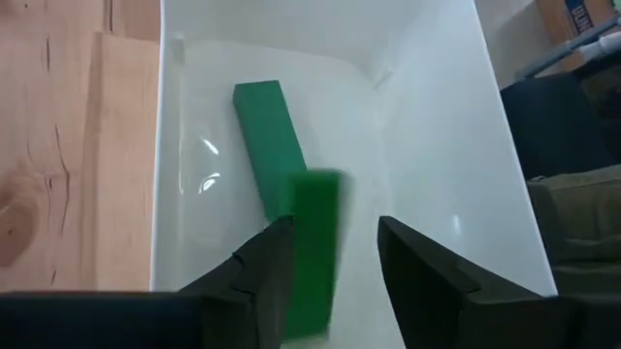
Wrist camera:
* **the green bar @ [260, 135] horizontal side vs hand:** left
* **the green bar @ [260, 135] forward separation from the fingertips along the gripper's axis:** 6.4 cm
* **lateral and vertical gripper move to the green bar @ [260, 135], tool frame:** 3.7 cm to the left; 2.0 cm up
